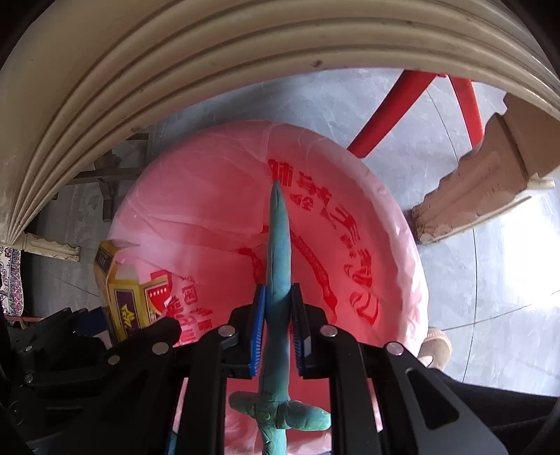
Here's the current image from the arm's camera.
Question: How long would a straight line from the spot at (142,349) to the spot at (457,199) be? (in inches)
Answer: 11.7in

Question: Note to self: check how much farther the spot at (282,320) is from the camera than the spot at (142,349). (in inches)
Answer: 1.8in

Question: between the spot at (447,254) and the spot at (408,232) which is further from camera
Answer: the spot at (447,254)

